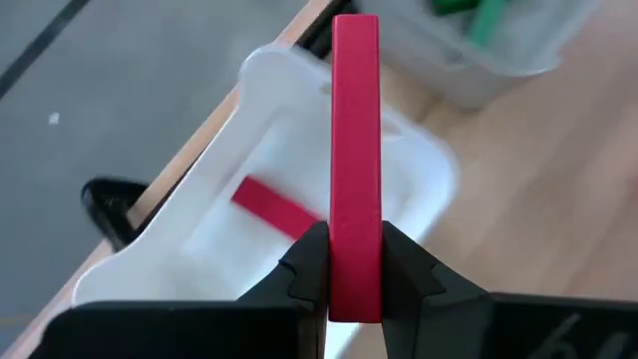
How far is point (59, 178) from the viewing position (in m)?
1.259

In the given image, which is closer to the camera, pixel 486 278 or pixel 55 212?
pixel 486 278

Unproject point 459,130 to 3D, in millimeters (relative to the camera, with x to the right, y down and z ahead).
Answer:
(105, -40, 245)

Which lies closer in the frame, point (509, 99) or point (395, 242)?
point (395, 242)

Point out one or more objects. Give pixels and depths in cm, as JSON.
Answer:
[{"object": "crimson bar", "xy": [355, 150], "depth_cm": 9.7}]

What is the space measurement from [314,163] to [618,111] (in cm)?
22.5

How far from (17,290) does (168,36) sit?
1.149 m

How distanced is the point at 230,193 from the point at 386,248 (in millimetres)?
192

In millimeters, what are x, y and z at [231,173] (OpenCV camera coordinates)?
(-70, -7, 252)

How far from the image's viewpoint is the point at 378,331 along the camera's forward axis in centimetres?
23.0

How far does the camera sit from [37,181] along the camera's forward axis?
126.7cm

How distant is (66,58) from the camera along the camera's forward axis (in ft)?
4.309

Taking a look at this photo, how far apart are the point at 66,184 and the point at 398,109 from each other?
145.9 centimetres

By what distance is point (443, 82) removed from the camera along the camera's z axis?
229mm

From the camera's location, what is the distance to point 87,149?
125.8 cm

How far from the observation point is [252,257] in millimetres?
248

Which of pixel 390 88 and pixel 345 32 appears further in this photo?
pixel 390 88

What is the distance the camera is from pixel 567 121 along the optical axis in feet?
0.773
